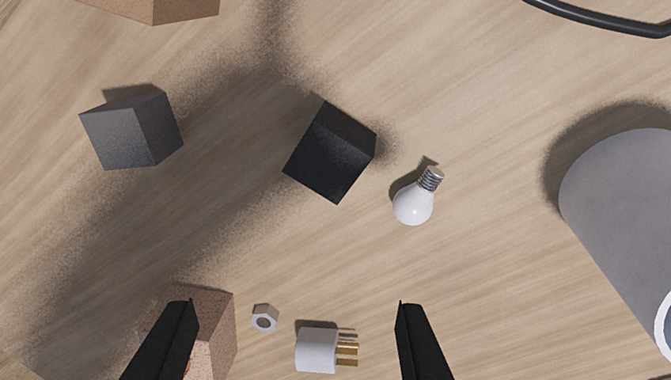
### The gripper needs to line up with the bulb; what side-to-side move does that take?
6.3 cm right

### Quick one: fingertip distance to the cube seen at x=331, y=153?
8.7 cm

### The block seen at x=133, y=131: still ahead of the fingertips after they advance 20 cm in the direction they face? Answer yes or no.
No

